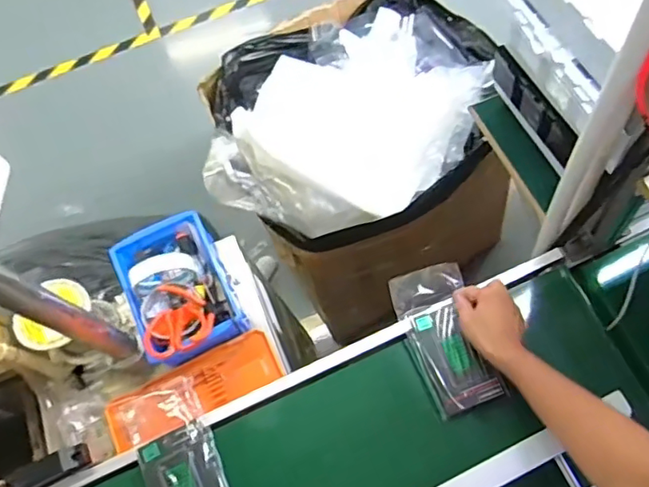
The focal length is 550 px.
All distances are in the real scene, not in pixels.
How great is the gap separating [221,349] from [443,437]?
35.9cm

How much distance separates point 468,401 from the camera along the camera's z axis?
63.1 centimetres

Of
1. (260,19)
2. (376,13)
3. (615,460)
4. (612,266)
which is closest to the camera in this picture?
(615,460)

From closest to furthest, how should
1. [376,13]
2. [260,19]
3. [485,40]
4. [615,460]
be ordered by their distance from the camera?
[615,460] → [485,40] → [376,13] → [260,19]

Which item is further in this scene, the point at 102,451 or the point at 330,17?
the point at 330,17

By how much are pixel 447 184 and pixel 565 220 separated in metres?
0.302

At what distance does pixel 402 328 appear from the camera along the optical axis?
2.304 ft

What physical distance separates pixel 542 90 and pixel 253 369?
569 mm

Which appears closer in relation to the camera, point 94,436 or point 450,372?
point 450,372

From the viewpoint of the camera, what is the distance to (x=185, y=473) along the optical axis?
2.176ft

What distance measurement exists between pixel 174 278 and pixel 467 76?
0.696 meters

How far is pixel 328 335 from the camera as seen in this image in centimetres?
153.8

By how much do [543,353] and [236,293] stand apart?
0.472 meters

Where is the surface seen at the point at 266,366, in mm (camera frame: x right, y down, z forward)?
(-74, 173, 783)

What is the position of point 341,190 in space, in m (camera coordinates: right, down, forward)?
(0.042, -0.100, 1.080)

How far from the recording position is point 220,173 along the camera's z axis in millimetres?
1052

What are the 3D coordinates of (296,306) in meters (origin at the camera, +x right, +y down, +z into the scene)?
(-0.069, 0.184, 1.615)

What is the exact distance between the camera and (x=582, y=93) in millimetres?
652

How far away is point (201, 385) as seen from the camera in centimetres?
80.3

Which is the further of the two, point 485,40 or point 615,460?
point 485,40

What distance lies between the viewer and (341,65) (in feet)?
3.947

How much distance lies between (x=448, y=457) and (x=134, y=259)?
536 mm

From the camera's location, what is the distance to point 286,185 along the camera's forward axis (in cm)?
105.5
